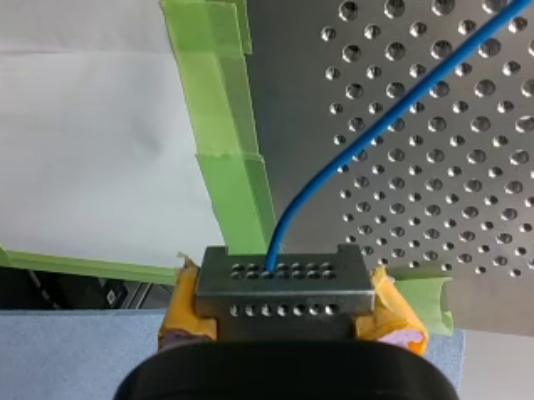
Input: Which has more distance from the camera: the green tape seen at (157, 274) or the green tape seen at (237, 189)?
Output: the green tape seen at (157, 274)
